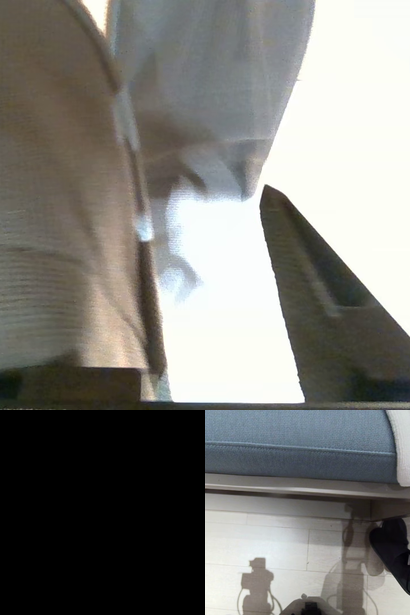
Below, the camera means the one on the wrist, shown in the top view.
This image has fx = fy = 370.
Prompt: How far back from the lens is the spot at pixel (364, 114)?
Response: 23.8 cm.

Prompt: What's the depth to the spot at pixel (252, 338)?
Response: 28.3 cm.

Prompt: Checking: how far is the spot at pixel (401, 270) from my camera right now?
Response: 28.8 cm.

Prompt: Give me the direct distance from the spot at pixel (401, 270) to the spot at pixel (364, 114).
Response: 12.3 cm.

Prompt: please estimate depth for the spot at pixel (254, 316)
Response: 26.5 cm.

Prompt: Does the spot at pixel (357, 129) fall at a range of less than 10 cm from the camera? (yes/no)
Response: No.

